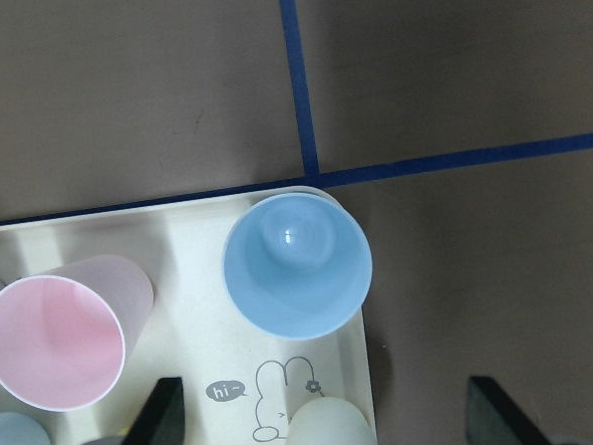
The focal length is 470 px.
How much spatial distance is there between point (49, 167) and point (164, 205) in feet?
0.271

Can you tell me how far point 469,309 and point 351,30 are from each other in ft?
0.675

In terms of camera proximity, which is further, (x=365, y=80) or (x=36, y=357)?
(x=365, y=80)

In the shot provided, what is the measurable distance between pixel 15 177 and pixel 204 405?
20.7 cm

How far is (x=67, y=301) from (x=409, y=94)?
258mm

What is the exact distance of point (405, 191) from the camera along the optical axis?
0.315 m

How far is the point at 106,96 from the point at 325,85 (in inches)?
5.64

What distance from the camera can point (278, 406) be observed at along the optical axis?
13.45 inches

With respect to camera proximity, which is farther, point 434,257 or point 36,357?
point 434,257

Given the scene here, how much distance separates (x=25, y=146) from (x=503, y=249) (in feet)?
1.085

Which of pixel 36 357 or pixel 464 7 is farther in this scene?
pixel 464 7

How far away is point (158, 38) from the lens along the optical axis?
0.297 metres

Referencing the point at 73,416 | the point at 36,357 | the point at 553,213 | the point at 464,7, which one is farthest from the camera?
the point at 73,416

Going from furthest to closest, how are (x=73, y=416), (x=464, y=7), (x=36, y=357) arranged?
(x=73, y=416) > (x=464, y=7) > (x=36, y=357)

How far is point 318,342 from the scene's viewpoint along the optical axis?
1.091 feet

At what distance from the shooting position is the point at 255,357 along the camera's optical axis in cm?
33.5

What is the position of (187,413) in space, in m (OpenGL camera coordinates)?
(-0.080, -0.140, -0.342)

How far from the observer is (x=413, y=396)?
0.342 m

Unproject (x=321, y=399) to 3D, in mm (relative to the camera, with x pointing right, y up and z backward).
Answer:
(18, -127, -337)

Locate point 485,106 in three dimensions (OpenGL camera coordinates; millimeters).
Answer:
(123, 76, -305)

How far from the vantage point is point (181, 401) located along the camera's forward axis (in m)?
0.144

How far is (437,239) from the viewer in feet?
1.051

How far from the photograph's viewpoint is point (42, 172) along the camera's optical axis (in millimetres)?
312
